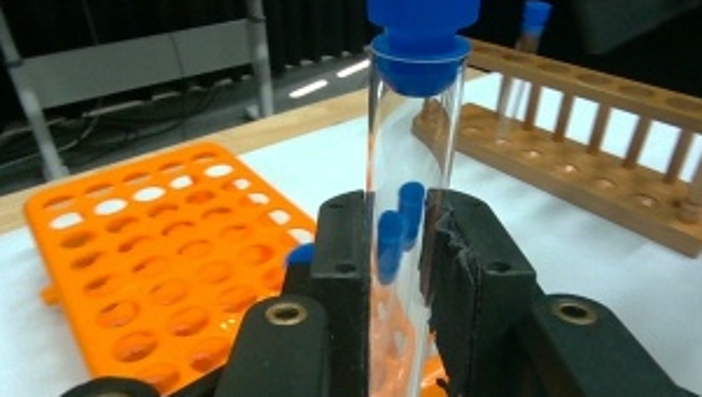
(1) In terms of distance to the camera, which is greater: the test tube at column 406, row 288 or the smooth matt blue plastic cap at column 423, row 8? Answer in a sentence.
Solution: In this photo, of the test tube at column 406, row 288 and the smooth matt blue plastic cap at column 423, row 8, the more distant one is the test tube.
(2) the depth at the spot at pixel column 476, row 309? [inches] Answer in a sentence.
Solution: The distance between the lens and the spot at pixel column 476, row 309 is 2.9in.
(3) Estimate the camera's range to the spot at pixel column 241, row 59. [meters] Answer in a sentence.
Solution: From the viewpoint of this photo, the spot at pixel column 241, row 59 is 1.836m away.
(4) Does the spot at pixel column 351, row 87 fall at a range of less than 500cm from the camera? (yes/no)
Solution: Yes.
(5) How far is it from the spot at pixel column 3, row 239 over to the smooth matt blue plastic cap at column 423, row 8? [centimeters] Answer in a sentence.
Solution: The estimated distance from the smooth matt blue plastic cap at column 423, row 8 to the spot at pixel column 3, row 239 is 37.7cm.
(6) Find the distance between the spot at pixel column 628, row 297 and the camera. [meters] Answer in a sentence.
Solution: Seen from the camera, the spot at pixel column 628, row 297 lies at a depth of 0.290m.
